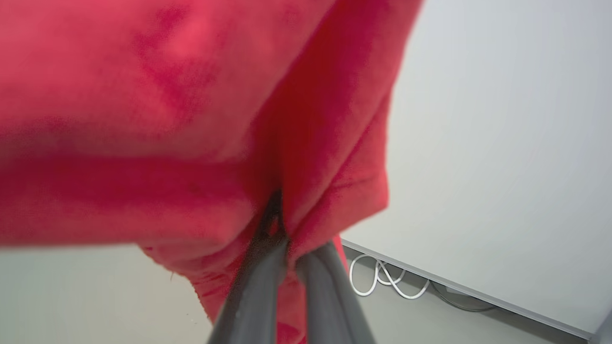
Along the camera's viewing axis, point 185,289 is 72.7 centimetres out.
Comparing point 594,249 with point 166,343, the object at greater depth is point 166,343.
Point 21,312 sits 64.8 centimetres from the camera.
